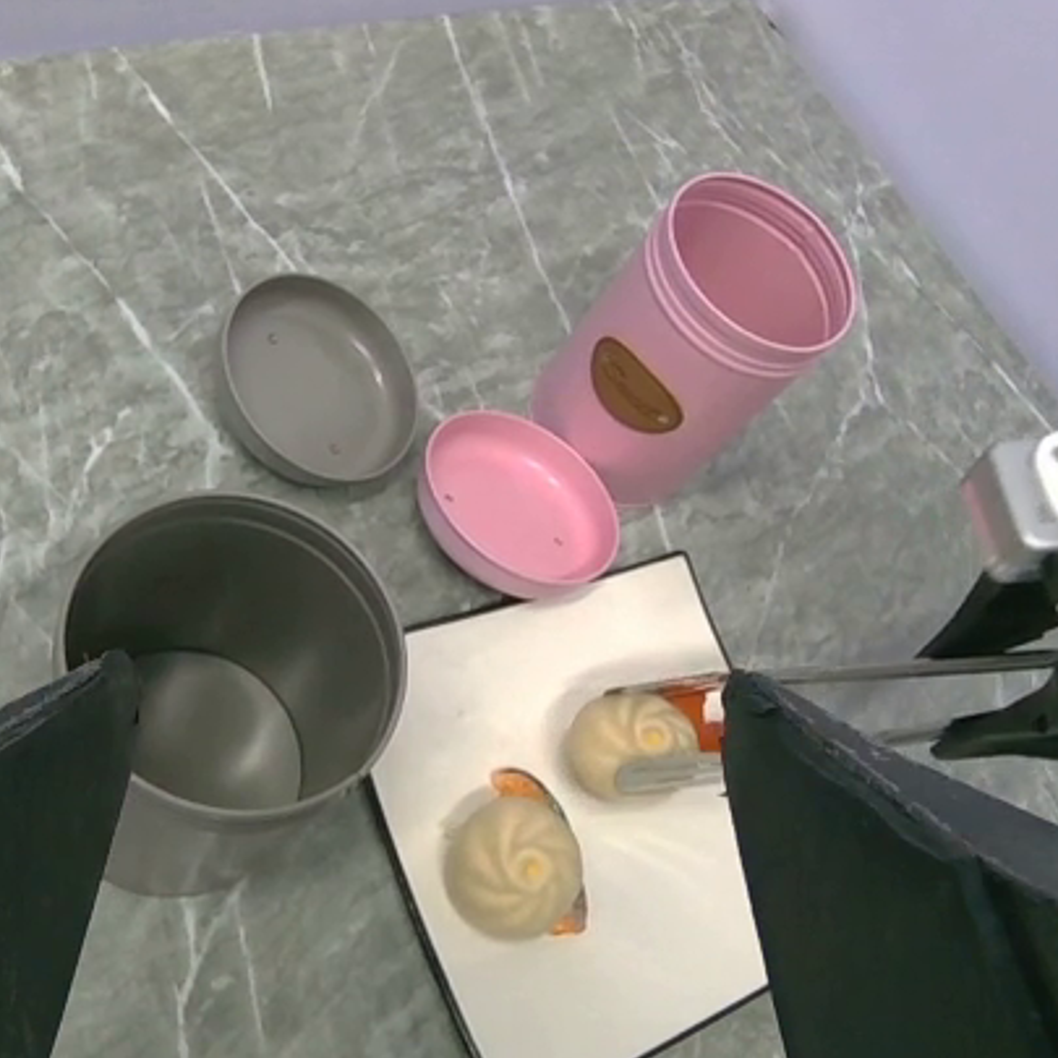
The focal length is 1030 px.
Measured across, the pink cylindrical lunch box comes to 9.6 cm.
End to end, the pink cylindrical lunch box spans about 16.7 cm.
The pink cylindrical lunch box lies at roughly 51.2 cm from the camera.
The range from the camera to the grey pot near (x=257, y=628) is 41.1 cm.
